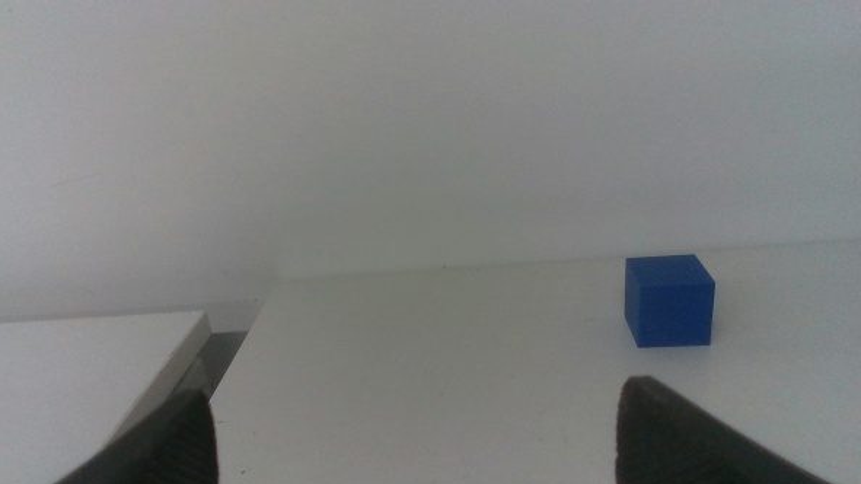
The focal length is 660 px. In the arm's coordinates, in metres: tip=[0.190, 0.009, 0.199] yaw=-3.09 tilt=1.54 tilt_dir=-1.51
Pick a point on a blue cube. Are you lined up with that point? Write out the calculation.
Blue cube: pixel (667, 282)
Where the gripper would land if lowered straight down: below the image
Error right in the image ≈ 0.176 m
Error up in the image ≈ 0.323 m
Image right, in the arm's axes = (cos(yaw), sin(yaw)) = (cos(-3.09), sin(-3.09)) = (-0.999, -0.052)
Image up, in the arm's axes = (-sin(yaw), cos(yaw)) = (0.052, -0.999)
Move = error right × image right + error up × image up = 0.176 × (-0.999, -0.052) + 0.323 × (0.052, -0.999) = (-0.159, -0.332) m
Target = tip + move = (0.190, 0.009) + (-0.159, -0.332) = (0.031, -0.323) m
Length of the move = √((-0.159)² + (-0.332)²) = 0.368 m
Lined up (within 0.02 m)? 0.368 ≥ 0.02, so no
